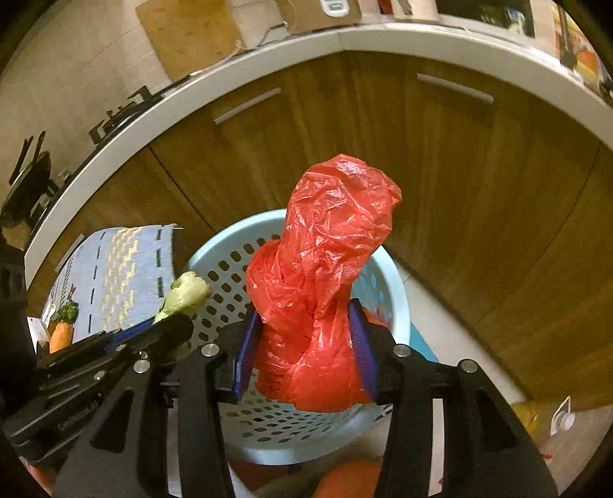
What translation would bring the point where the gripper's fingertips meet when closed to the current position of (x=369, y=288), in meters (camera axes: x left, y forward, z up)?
(-0.069, 0.122, -0.006)

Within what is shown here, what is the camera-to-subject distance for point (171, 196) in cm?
41.5

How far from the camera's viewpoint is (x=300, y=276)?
0.341 feet

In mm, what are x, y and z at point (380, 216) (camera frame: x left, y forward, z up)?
(-32, 98, 14)

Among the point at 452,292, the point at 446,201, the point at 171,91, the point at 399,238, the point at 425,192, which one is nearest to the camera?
the point at 171,91

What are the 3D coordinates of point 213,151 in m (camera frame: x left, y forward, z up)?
(0.180, 0.410, 0.192)

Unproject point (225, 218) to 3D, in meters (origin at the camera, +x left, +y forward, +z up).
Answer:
(0.185, 0.523, 0.072)

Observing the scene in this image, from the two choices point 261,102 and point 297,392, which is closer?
point 297,392

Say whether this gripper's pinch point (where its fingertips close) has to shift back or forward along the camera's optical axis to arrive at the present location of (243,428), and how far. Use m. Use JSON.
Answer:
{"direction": "forward", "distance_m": 0.055}

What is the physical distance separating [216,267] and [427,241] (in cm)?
55.4

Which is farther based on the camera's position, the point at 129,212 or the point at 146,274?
the point at 129,212

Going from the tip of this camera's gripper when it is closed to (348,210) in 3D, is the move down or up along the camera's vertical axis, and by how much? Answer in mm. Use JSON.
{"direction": "up", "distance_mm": 54}

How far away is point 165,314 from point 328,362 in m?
0.102

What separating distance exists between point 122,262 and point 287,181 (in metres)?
0.420

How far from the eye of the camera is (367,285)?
0.255 metres

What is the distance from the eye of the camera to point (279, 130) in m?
0.455

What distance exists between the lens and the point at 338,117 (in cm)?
50.1

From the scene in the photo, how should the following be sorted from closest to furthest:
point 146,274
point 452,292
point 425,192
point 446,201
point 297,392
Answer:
point 297,392 < point 146,274 < point 446,201 < point 425,192 < point 452,292

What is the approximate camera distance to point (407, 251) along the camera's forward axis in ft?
2.437

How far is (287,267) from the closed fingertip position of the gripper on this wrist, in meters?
0.037

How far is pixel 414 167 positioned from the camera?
47.6 centimetres

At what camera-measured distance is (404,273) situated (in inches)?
33.45

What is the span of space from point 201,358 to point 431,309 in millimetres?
860

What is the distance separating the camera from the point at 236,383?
0.064 m

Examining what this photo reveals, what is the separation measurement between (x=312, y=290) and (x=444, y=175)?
44.7 cm

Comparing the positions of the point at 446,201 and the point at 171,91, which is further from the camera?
the point at 446,201
